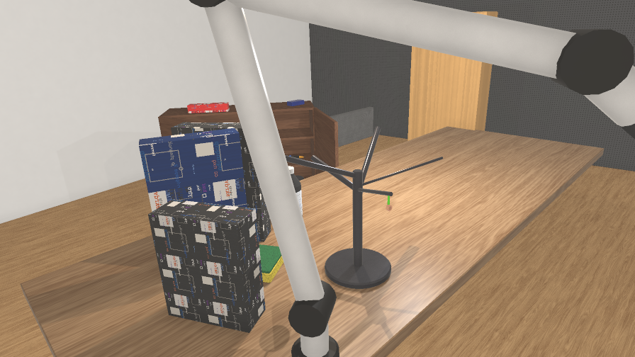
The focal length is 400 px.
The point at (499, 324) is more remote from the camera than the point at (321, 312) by 1.059 metres.
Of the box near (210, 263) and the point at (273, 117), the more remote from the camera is the box near (210, 263).
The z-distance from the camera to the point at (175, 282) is 0.695 metres.
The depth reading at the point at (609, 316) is 1.612 metres.
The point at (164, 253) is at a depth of 0.680 metres.
